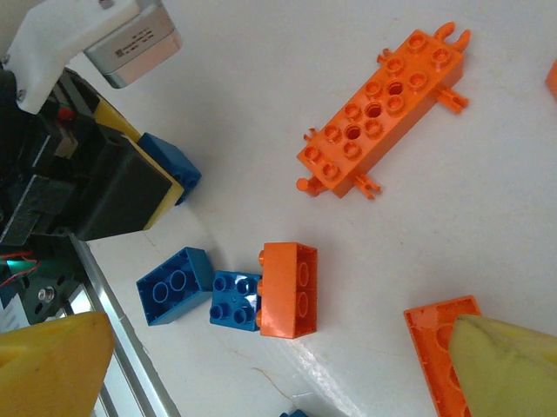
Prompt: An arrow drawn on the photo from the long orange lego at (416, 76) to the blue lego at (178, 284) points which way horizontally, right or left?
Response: left

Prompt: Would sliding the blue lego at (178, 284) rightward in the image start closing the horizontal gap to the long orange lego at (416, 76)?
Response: yes

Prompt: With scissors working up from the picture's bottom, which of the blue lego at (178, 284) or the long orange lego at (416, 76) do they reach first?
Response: the blue lego

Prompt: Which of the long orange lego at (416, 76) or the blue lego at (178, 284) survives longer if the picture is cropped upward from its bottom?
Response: the long orange lego

